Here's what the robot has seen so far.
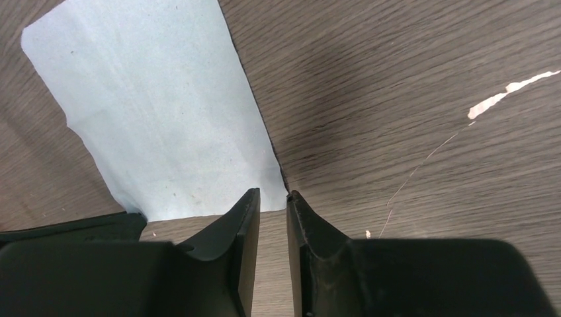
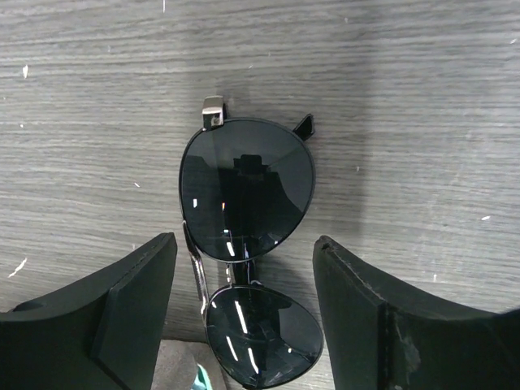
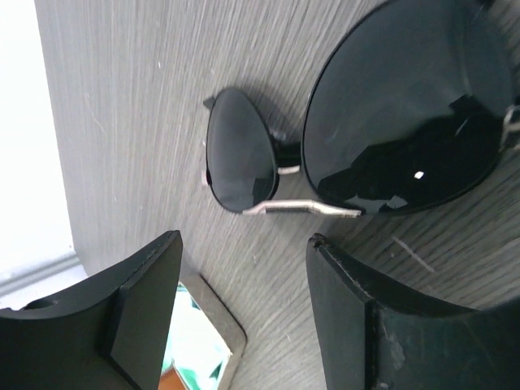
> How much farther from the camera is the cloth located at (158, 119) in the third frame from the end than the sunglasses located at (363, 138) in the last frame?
7.0 cm
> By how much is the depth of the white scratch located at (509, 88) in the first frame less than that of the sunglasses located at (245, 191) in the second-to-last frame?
3.6 cm
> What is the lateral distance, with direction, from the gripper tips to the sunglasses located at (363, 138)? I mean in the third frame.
Right: 3.4 cm
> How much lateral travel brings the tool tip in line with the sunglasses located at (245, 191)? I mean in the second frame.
Right: 0.2 cm
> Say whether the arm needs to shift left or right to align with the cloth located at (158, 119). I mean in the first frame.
Left
